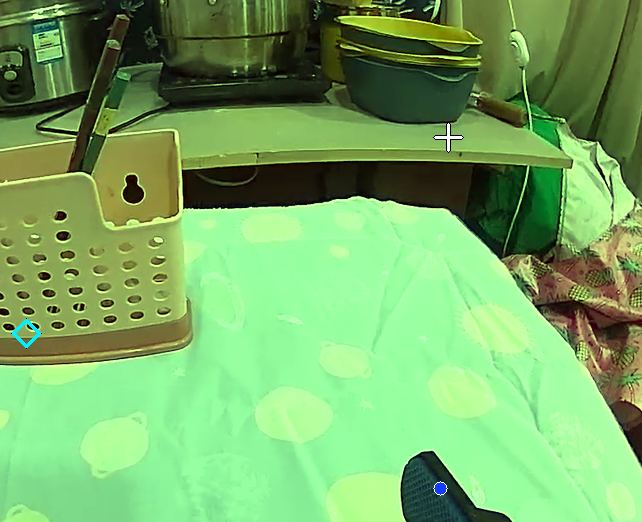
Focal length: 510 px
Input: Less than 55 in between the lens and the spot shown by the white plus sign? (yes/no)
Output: Yes.
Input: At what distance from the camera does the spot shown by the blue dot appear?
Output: 3.5 in.
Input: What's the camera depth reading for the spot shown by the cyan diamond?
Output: 12.4 in.
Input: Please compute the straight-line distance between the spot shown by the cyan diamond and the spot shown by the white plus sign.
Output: 24.9 in.
